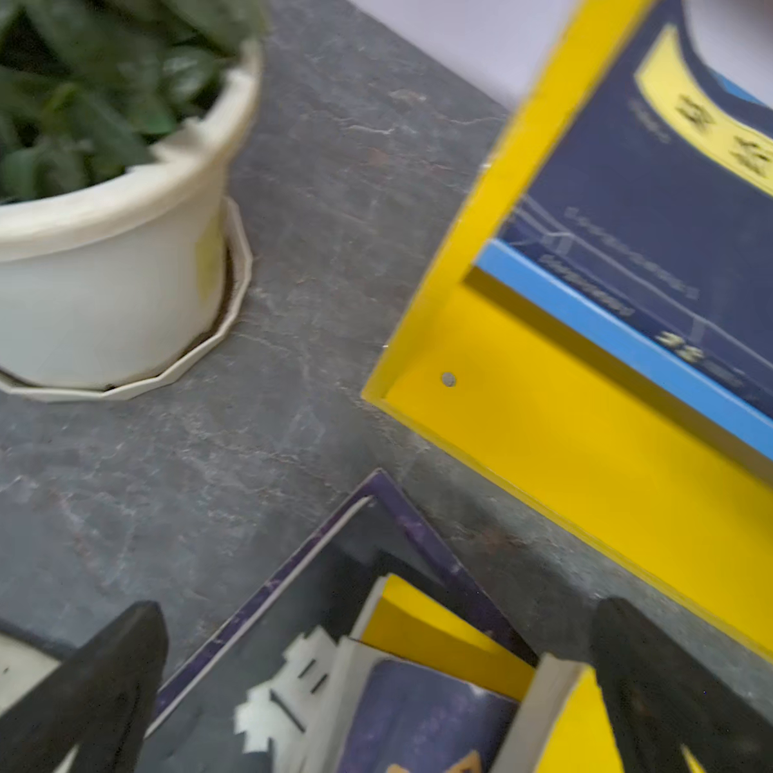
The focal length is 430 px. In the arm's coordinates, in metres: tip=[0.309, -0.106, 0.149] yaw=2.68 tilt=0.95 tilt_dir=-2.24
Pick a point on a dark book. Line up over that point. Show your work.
Dark book: pixel (239, 701)
Where the gripper would land: (297, 621)
Error right in the picture ~ -0.020 m
Error up in the picture ~ -0.027 m
Picture right, in the arm's axes = (cos(yaw), sin(yaw)) = (cos(2.68), sin(2.68)) = (-0.895, 0.445)
Picture up, in the arm's axes = (-sin(yaw), cos(yaw)) = (-0.445, -0.895)
Move = error right * picture right + error up * picture up = -0.020 * (-0.895, 0.445) + (-0.027) * (-0.445, -0.895) = (0.030, 0.015) m
Target = tip + move = (0.309, -0.106) + (0.030, 0.015) = (0.339, -0.091) m
Distance to move = sqrt(0.030**2 + 0.015**2) = 0.034 m
Lined up to begin with (within 0.02 m)? 0.034 >= 0.02, so no
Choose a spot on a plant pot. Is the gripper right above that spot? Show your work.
Plant pot: pixel (76, 285)
Where the gripper would land: (297, 621)
Error right in the picture ~ -0.089 m
Error up in the picture ~ 0.096 m
Picture right, in the arm's axes = (cos(yaw), sin(yaw)) = (cos(2.68), sin(2.68)) = (-0.895, 0.445)
Picture up, in the arm's axes = (-sin(yaw), cos(yaw)) = (-0.445, -0.895)
Move = error right * picture right + error up * picture up = -0.089 * (-0.895, 0.445) + 0.096 * (-0.445, -0.895) = (0.037, -0.126) m
Target = tip + move = (0.309, -0.106) + (0.037, -0.126) = (0.346, -0.232) m
Distance to move = sqrt(0.037**2 + (-0.126)**2) = 0.131 m
Lined up (within 0.02 m)? 0.131 >= 0.02, so no
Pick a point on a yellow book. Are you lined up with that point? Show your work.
Yellow book: pixel (407, 626)
Where the gripper would land: (297, 621)
Error right in the picture ~ 0.044 m
Error up in the picture ~ -0.003 m
Picture right, in the arm's axes = (cos(yaw), sin(yaw)) = (cos(2.68), sin(2.68)) = (-0.895, 0.445)
Picture up, in the arm's axes = (-sin(yaw), cos(yaw)) = (-0.445, -0.895)
Move = error right * picture right + error up * picture up = 0.044 * (-0.895, 0.445) + (-0.003) * (-0.445, -0.895) = (-0.038, 0.022) m
Target = tip + move = (0.309, -0.106) + (-0.038, 0.022) = (0.271, -0.084) m
Distance to move = sqrt((-0.038)**2 + 0.022**2) = 0.044 m
Lined up (within 0.02 m)? 0.044 >= 0.02, so no
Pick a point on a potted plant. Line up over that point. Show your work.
Potted plant: pixel (50, 248)
Where the gripper would land: (297, 621)
Error right in the picture ~ -0.084 m
Error up in the picture ~ 0.083 m
Picture right, in the arm's axes = (cos(yaw), sin(yaw)) = (cos(2.68), sin(2.68)) = (-0.895, 0.445)
Picture up, in the arm's axes = (-sin(yaw), cos(yaw)) = (-0.445, -0.895)
Move = error right * picture right + error up * picture up = -0.084 * (-0.895, 0.445) + 0.083 * (-0.445, -0.895) = (0.038, -0.112) m
Target = tip + move = (0.309, -0.106) + (0.038, -0.112) = (0.347, -0.218) m
Distance to move = sqrt(0.038**2 + (-0.112)**2) = 0.118 m
Lined up to begin with (within 0.02 m)? 0.118 >= 0.02, so no
